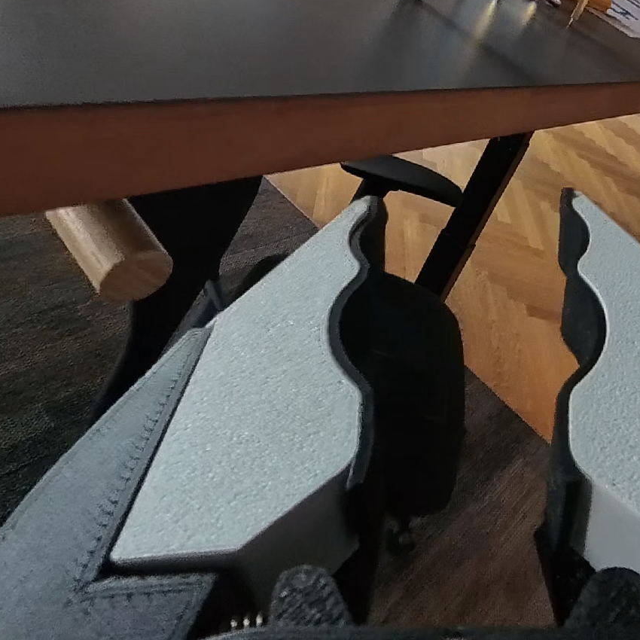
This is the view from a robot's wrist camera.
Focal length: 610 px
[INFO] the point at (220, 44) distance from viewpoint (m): 0.212
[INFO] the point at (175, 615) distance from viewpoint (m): 0.067
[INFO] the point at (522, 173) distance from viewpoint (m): 2.944
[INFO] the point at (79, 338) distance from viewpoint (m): 1.624
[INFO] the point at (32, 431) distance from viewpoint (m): 1.440
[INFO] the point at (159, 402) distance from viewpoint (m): 0.091
